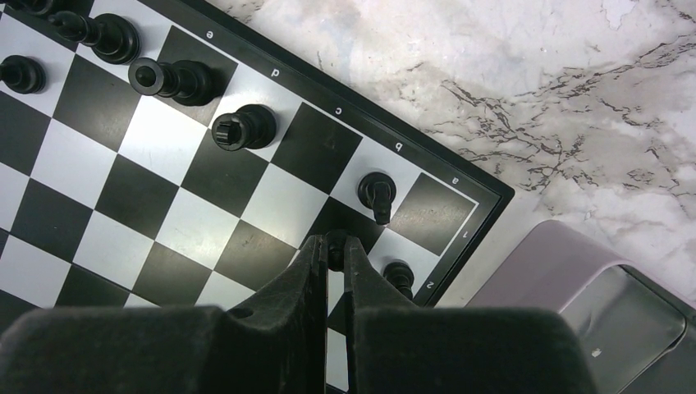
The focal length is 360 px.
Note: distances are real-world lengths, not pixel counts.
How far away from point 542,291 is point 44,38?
0.806 ft

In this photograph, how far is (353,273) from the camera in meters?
0.099

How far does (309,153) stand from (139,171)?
8.0 cm

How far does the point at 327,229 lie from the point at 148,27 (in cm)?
11.8

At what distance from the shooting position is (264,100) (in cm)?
15.8

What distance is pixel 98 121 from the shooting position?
0.524ft

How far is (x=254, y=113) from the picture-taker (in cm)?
14.7

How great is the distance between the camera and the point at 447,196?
0.559 feet

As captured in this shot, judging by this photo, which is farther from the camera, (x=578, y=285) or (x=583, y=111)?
(x=583, y=111)

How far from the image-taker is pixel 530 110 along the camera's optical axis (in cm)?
17.7

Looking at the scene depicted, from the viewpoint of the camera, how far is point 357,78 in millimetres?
172

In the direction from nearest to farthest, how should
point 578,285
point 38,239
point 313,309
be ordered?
point 313,309, point 578,285, point 38,239

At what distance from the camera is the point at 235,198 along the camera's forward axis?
6.66 inches

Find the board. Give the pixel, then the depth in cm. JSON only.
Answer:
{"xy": [271, 205], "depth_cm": 17.0}

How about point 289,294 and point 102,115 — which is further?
point 102,115

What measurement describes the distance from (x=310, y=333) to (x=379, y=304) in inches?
0.64

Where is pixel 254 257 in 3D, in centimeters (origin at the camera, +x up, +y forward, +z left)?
(-2.9, 17.7, 4.8)

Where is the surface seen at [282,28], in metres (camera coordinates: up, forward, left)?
(0.080, 0.166, 0.031)
